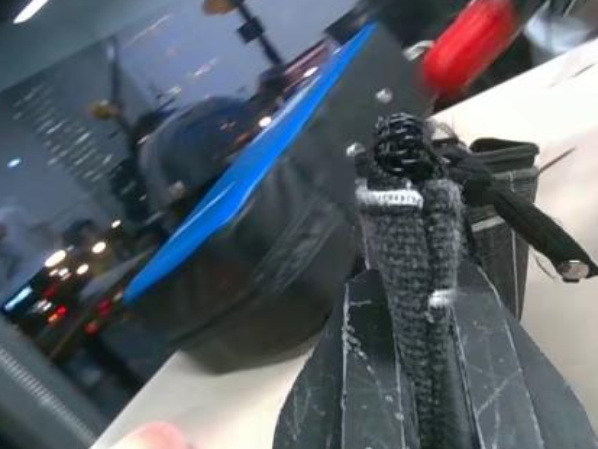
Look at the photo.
Prompt: In this image, which is closer: the surface at column 369, row 396 or the surface at column 265, row 339?
Response: The surface at column 369, row 396.

Prompt: In this image, which is closer: the surface at column 474, row 335 or the surface at column 100, row 419?
Response: The surface at column 474, row 335.

Prompt: In this image, which is closer: the surface at column 435, row 315 or the surface at column 213, row 358?
Response: The surface at column 435, row 315.

Prompt: Depth estimate for the surface at column 42, row 370, please. Use cm. No need to be exact. Spell it out.
Response: Seventy-four centimetres.

